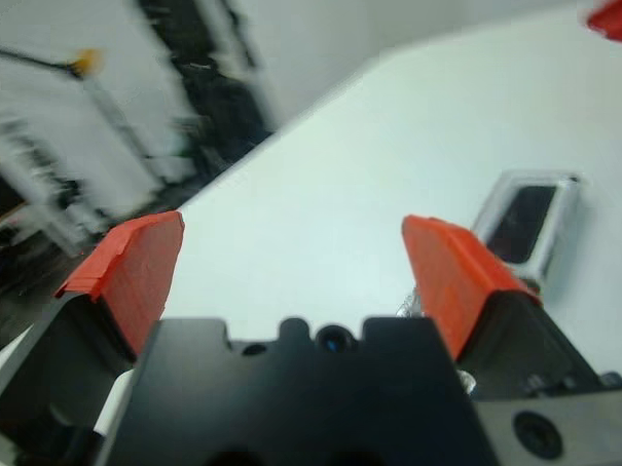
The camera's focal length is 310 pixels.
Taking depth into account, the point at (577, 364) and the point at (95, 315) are 10.5 cm apart.
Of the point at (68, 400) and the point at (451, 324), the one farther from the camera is the point at (451, 324).
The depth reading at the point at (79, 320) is 6.9 cm.
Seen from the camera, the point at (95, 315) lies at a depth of 7.3 cm.
